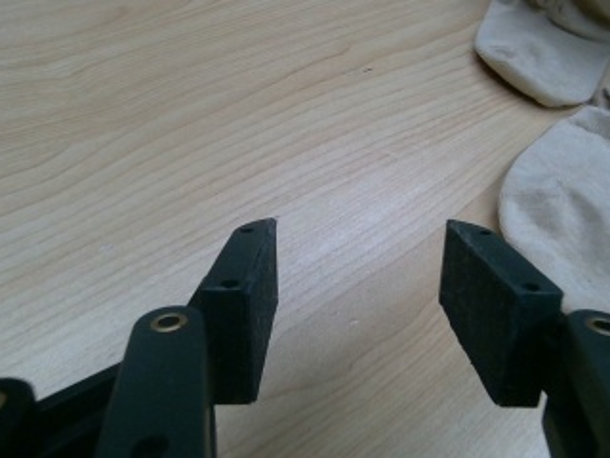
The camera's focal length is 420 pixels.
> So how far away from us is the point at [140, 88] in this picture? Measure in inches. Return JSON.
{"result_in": 8.2}
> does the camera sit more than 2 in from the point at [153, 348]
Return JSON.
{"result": true}
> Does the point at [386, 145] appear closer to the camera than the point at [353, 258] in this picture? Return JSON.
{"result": false}
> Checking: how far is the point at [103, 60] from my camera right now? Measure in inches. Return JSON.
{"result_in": 8.6}
